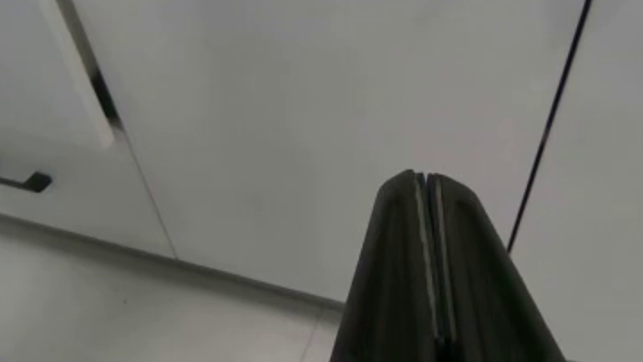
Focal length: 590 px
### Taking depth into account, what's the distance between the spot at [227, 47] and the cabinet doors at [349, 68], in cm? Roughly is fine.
10 cm

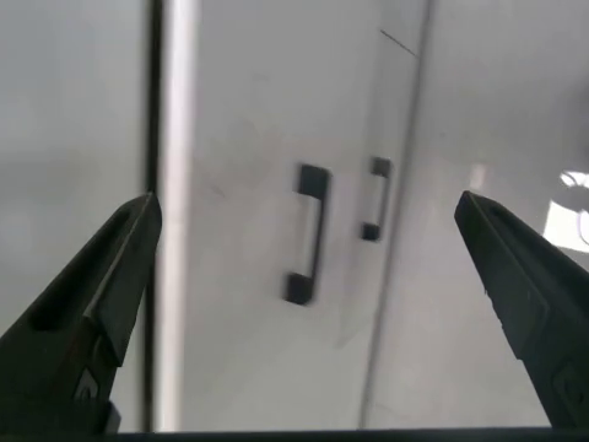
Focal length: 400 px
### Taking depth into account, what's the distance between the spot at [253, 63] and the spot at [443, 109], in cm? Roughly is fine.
46 cm

